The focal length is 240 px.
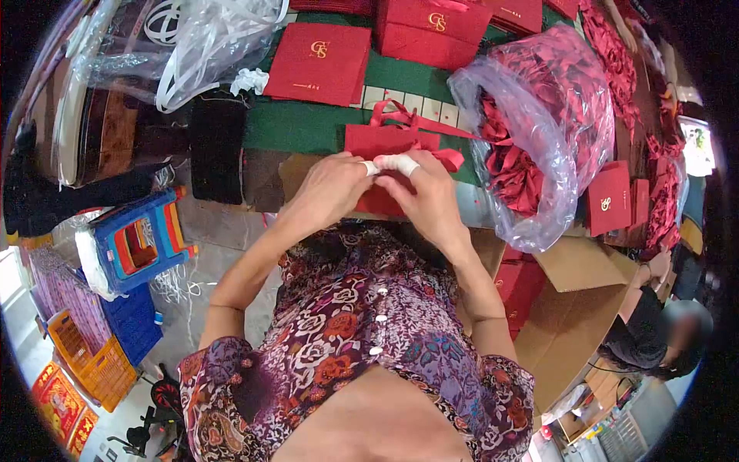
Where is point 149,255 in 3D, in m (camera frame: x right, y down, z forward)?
(-1.078, 0.134, 0.860)

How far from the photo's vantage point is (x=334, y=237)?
1.534 feet

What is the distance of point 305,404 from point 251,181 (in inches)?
13.90

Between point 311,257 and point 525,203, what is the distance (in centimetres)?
41.6

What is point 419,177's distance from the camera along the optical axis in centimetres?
25.6

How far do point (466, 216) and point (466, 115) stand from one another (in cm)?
17.3

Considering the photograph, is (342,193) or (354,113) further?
(354,113)

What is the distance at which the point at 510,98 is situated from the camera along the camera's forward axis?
22.9 cm

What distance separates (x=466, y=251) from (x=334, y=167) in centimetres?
19.8

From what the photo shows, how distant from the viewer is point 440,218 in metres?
0.267

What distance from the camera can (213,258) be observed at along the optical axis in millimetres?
1027

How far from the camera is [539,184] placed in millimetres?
302

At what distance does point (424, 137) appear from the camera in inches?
12.83

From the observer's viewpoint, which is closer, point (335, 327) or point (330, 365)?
point (330, 365)

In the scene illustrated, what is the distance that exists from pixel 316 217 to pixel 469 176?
0.266 metres

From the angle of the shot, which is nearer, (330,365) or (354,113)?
(330,365)

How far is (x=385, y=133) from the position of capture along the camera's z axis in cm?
32.5

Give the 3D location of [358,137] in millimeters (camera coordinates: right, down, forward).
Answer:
(0, -132, 325)

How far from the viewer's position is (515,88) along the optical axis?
0.233 metres

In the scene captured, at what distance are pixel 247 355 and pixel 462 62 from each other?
0.495m

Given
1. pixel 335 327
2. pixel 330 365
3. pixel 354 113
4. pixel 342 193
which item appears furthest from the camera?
pixel 354 113

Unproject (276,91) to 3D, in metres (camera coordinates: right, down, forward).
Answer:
(-0.130, -0.216, 0.312)

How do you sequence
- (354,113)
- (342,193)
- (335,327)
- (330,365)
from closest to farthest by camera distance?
(330,365)
(335,327)
(342,193)
(354,113)
